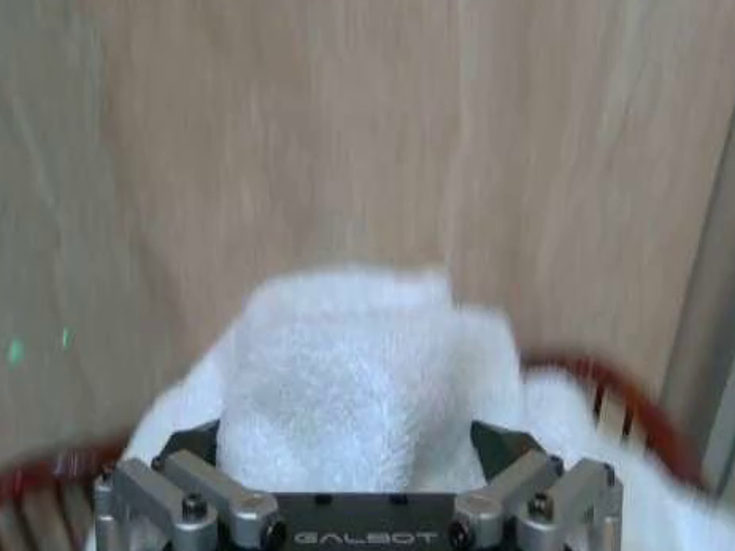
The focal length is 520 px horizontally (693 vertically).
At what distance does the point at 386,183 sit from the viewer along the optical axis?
287mm

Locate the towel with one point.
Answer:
(342, 386)

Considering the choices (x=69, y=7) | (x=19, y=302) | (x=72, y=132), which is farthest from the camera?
(x=19, y=302)

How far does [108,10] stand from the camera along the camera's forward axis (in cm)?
22.3

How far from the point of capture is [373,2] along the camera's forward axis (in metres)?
0.249

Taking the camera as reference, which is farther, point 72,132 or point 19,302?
point 19,302

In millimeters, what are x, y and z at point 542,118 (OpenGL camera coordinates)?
(95, 65, -294)

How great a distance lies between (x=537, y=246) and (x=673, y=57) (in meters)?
0.104

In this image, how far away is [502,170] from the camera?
11.82 inches

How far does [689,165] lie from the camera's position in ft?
1.071

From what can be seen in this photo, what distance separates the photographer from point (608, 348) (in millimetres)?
369

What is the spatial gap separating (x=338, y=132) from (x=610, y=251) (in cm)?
18.6

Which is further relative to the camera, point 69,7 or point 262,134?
point 262,134

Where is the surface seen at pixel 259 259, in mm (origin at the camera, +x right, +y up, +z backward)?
(-61, 7, -286)

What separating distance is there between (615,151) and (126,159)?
10.67 inches

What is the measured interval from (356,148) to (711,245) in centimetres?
23.5

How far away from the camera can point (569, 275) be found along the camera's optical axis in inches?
13.38

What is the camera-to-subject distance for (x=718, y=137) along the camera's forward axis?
1.060 ft
